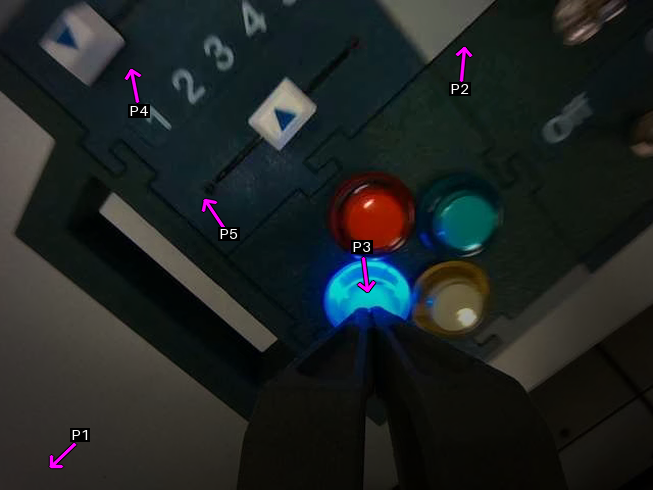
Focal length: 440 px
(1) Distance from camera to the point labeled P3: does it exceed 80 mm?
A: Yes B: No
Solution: A: Yes
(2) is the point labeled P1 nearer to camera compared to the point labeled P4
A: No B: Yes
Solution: A: No
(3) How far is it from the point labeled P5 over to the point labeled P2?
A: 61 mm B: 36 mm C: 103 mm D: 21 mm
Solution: C: 103 mm
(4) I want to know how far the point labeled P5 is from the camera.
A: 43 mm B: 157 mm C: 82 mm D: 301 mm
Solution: B: 157 mm
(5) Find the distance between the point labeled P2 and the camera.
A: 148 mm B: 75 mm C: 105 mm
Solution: A: 148 mm
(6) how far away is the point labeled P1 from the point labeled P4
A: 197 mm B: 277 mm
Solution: B: 277 mm
